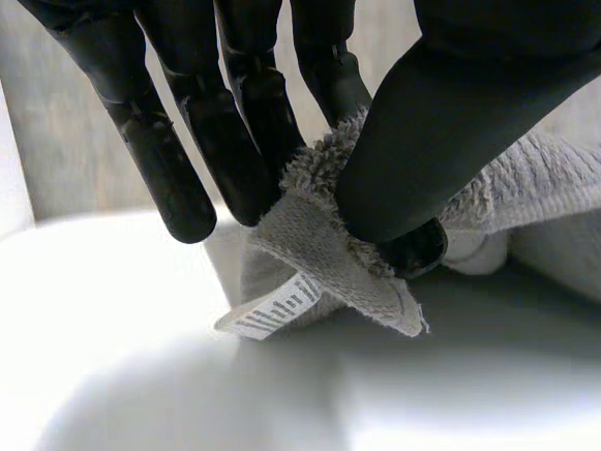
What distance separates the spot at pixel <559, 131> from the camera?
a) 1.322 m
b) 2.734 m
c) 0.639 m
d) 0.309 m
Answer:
c) 0.639 m
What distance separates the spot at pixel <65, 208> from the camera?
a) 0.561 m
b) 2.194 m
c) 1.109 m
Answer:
a) 0.561 m
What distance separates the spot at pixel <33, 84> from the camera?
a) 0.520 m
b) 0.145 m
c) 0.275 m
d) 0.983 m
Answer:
a) 0.520 m
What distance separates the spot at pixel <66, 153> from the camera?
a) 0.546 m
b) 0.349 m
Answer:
a) 0.546 m
